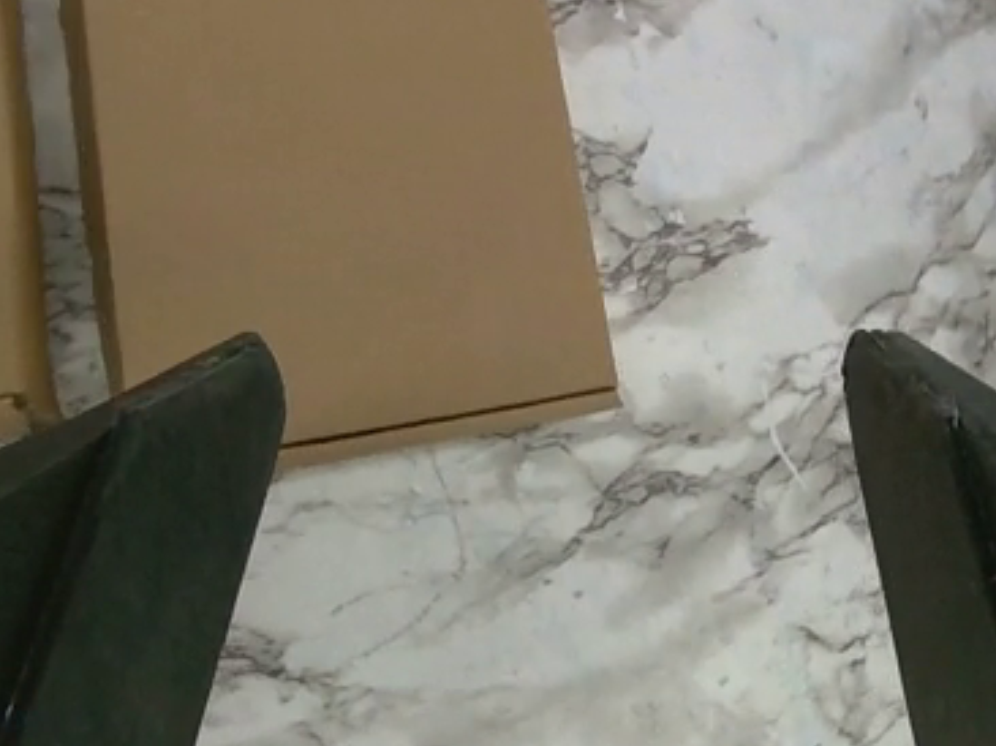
Question: Is the fingertip distance to the box at (327, 142) shorter than 10 centimetres? Return JSON.
Answer: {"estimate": false}

